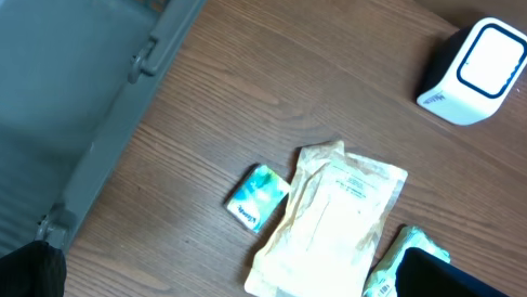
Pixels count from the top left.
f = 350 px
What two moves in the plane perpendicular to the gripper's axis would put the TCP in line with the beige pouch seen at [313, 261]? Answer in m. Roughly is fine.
The sideways and vertical offset from the gripper's axis to the beige pouch seen at [313, 261] is 0.11 m to the right and 0.26 m down.
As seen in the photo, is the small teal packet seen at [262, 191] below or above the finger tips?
The small teal packet seen at [262, 191] appears above the finger tips in the photo.
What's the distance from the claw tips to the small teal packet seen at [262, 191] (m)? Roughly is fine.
The small teal packet seen at [262, 191] sits 0.35 m from the gripper's fingertips.
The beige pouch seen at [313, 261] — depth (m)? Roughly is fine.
The range from the camera to the beige pouch seen at [313, 261] is 0.44 m.
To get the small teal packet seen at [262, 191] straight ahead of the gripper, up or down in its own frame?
For pointing at the small teal packet seen at [262, 191], the required vertical shift in the tool frame is down.
